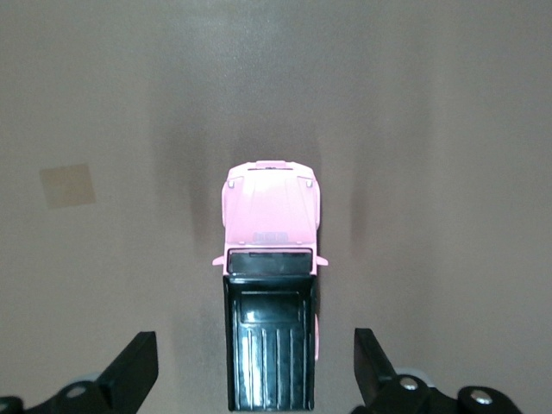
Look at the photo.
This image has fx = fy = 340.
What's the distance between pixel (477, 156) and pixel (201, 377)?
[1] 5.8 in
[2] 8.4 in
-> 2
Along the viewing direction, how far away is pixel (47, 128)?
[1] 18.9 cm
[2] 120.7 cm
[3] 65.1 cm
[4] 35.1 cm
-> 1
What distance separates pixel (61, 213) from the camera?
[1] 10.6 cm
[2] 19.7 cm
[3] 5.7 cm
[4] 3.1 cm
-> 2
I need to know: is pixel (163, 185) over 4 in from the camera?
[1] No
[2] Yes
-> 2
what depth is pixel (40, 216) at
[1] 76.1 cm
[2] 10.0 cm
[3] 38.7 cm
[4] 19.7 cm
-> 4
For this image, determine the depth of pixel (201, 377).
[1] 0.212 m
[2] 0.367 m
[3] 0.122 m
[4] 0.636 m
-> 1
